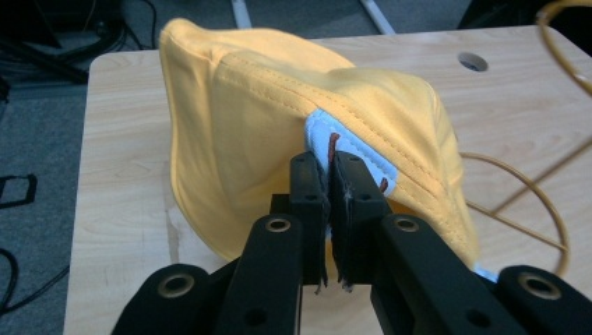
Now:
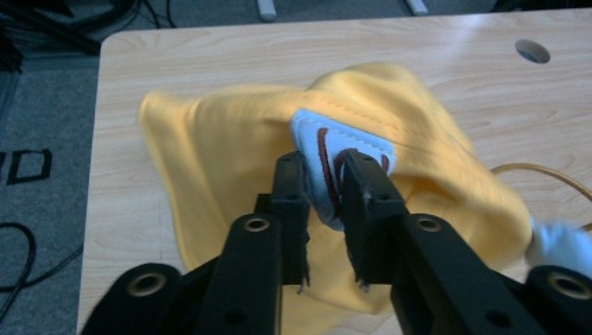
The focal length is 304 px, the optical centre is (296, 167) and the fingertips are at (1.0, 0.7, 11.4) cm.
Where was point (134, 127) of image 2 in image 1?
[121, 132]
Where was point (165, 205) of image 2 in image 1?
[149, 196]
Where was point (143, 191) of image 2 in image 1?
[127, 185]
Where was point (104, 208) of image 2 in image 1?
[92, 200]
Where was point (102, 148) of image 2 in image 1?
[90, 150]
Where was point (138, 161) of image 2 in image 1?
[124, 160]
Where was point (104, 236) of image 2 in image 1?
[91, 224]
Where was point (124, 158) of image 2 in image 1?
[111, 158]
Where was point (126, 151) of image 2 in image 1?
[113, 152]
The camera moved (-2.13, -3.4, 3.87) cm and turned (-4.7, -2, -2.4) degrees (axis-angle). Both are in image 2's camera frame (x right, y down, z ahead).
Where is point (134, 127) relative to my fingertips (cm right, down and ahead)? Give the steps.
Same point in image 1: (121, 132)
Lens distortion: small
Corrected for the turn = (121, 132) rotated by (4.7, 2, 2.4) degrees = (135, 100)
Disparity in y = 100 - 127 = -27 px
Pixels from centre = 100 - 167 = -67 px
Depth = (focal length * move down - pixels from centre * move ahead) / disparity = (304 * (-3.4) - (-67) * 3.87) / (-27) = (-1033.6 - (-259.29)) / (-27) = -774.31 / (-27) = 28.7 cm
Right of the camera = (x - centre x) * depth / focal length = (134 - 296) * 28.7 / 304 = -15.3 cm
Down from the camera = (y - centre y) * depth / focal length = (127 - 167) * 28.7 / 304 = -3.8 cm
Offset = (right, down, depth) - fingertips = (-15.3, -3.8, 28.7) - (1.0, 0.7, 11.4) = (-16.3, -4.5, 17.3) cm
Is that point where the fingertips would close? no
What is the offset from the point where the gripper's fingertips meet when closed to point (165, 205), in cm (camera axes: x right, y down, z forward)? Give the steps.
Same point in image 1: (149, 196)
Lens distortion: small
Corrected for the turn = (149, 196) rotated by (4.7, 2, 2.4) degrees = (162, 165)
Disparity in y = 165 - 205 = -40 px
Pixels from centre = 165 - 167 = -2 px
Depth = (focal length * move down - pixels from centre * move ahead) / disparity = (304 * (-3.4) - (-2) * 3.87) / (-40) = (-1033.6 - (-7.74)) / (-40) = -1025.86 / (-40) = 25.6 cm
Right of the camera = (x - centre x) * depth / focal length = (165 - 296) * 25.6 / 304 = -11.0 cm
Down from the camera = (y - centre y) * depth / focal length = (205 - 167) * 25.6 / 304 = 3.2 cm
Offset = (right, down, depth) - fingertips = (-11.0, 3.2, 25.6) - (1.0, 0.7, 11.4) = (-12.0, 2.5, 14.2) cm
Is that point where the fingertips would close? no
